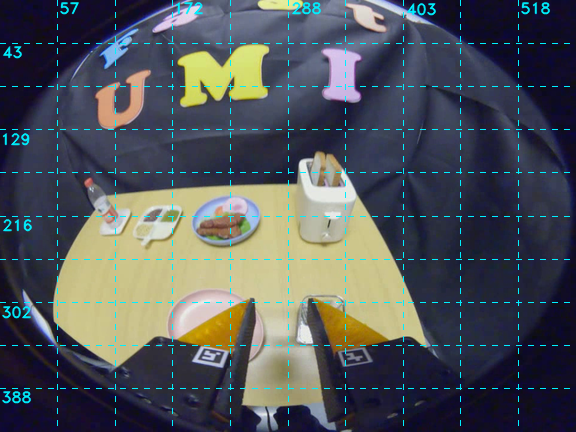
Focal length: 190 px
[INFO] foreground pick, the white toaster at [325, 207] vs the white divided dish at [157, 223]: The white toaster.
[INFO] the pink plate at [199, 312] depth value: 32 cm.
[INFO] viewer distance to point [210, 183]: 77 cm.
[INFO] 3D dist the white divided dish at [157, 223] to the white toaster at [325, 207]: 50 cm.
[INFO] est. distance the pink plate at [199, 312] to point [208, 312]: 2 cm.
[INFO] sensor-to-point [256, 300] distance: 37 cm.
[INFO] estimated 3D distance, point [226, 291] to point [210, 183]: 57 cm.
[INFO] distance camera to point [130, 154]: 60 cm.
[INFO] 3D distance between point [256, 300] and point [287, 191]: 47 cm.
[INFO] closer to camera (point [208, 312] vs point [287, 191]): Point [208, 312].
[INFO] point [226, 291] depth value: 36 cm.
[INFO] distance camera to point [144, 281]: 36 cm.
